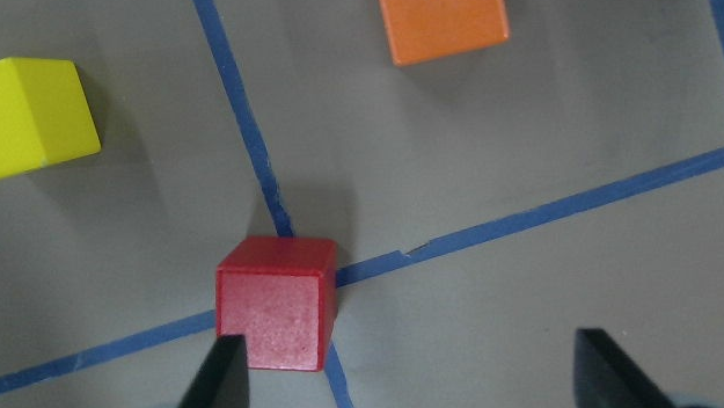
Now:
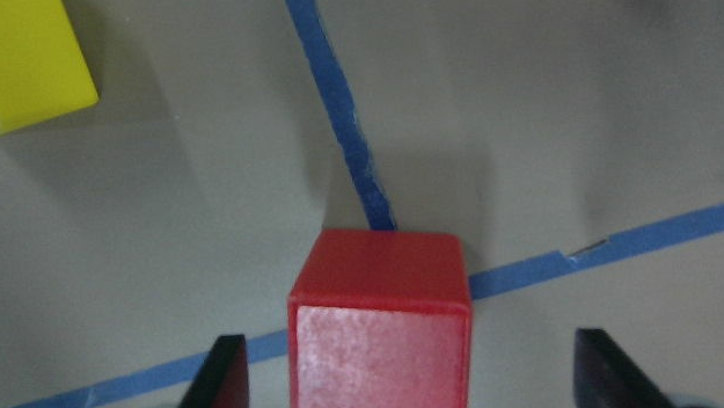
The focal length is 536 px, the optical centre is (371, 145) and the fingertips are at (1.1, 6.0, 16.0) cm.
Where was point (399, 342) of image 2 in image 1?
[282, 294]
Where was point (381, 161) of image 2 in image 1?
[285, 191]
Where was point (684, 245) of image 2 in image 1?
[475, 246]
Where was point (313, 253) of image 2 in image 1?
[237, 248]
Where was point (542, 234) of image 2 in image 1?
[388, 240]
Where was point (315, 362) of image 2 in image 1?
[232, 308]
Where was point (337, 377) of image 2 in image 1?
[245, 317]
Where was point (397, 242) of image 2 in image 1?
[293, 243]
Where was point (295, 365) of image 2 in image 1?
[220, 311]
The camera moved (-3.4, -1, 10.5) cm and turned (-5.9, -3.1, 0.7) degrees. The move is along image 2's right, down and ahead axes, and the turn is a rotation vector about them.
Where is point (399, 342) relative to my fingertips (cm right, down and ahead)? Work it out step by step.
Same point in image 1: (282, 294)
Lens distortion: small
Corrected for the turn = (282, 294) rotated by (5.9, 3.1, -0.7) degrees = (315, 236)
Shift in y = 236 − 342 = -106 px
Pixels from centre = 236 − 145 = 91 px
Depth = (focal length × move down − pixels from centre × move ahead) / shift = (536 × (-1) − 91 × 10.5) / (-106) = (-536 − 955.5) / (-106) = -1491.5 / (-106) = 14.1 cm
Right of the camera = (x − centre x) × depth / focal length = (399 − 371) × 14.1 / 536 = 0.7 cm
Down from the camera = (y − centre y) × depth / focal length = (342 − 145) × 14.1 / 536 = 5.2 cm
Offset = (right, down, depth) − fingertips = (0.7, 5.2, 14.1) − (1.1, 6.0, 16.0) = (-0.4, -0.8, -1.9) cm
If I closed now, would that point be between the fingertips? yes
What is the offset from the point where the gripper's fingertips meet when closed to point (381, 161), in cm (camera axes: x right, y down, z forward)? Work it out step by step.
Same point in image 1: (285, 191)
Lens distortion: small
Corrected for the turn = (285, 191) rotated by (5.9, 3.1, -0.7) degrees = (315, 136)
Shift in x = 315 − 381 = -66 px
Pixels from centre = 315 − 371 = -56 px
Depth = (focal length × move right − pixels from centre × move ahead) / shift = (536 × (-3.4) − (-56) × 10.5) / (-66) = (-1822.4 − (-588)) / (-66) = -1234.4 / (-66) = 18.7 cm
Right of the camera = (x − centre x) × depth / focal length = (381 − 371) × 18.7 / 536 = 0.3 cm
Down from the camera = (y − centre y) × depth / focal length = (161 − 145) × 18.7 / 536 = 0.6 cm
Offset = (right, down, depth) − fingertips = (0.3, 0.6, 18.7) − (1.1, 6.0, 16.0) = (-0.8, -5.4, 2.7) cm
If I closed now, would that point be between the fingertips? no
